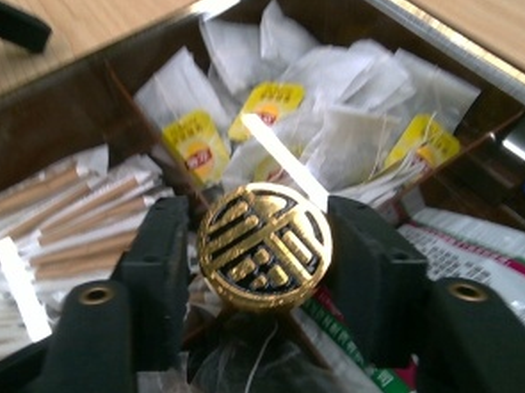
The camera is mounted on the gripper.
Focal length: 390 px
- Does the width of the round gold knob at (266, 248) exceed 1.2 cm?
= yes
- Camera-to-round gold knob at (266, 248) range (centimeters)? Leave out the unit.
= 8.8
